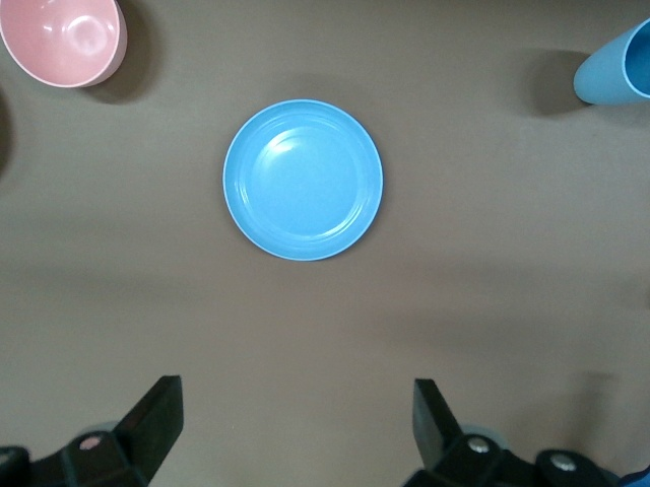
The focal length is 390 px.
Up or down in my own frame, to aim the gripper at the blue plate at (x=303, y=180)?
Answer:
up
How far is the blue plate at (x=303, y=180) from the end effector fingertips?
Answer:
roughly 37.4 centimeters
